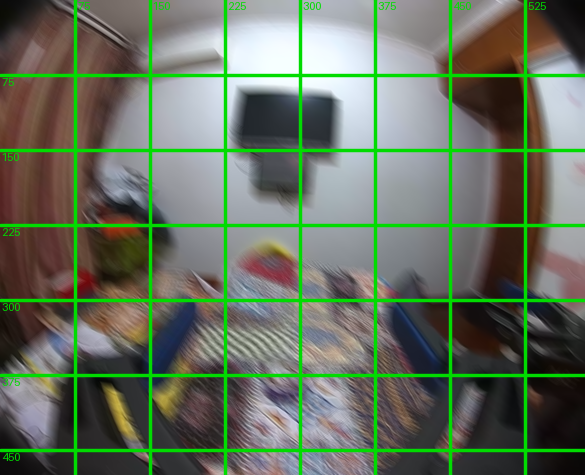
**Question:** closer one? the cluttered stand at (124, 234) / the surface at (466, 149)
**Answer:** the cluttered stand at (124, 234)

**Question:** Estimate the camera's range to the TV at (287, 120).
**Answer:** approx. 1.47 m

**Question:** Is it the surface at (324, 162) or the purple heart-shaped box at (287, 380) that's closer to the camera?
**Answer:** the purple heart-shaped box at (287, 380)

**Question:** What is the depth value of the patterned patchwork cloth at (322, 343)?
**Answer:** approx. 0.50 m

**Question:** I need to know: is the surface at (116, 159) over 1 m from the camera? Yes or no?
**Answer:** yes

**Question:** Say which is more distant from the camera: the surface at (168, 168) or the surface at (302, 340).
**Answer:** the surface at (168, 168)

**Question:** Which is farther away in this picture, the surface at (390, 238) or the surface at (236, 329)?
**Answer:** the surface at (390, 238)

